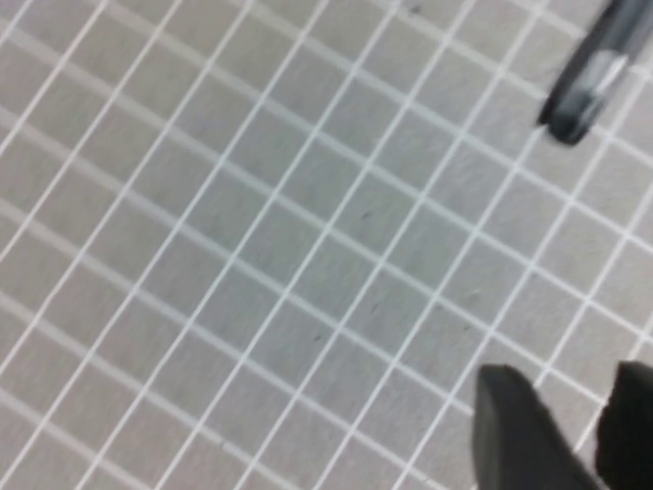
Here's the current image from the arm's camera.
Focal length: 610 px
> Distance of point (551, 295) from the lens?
The camera is 368 millimetres from point (551, 295).
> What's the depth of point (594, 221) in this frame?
That's 375 millimetres.
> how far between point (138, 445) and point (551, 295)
Around 256 millimetres, point to point.
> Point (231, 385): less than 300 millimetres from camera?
No
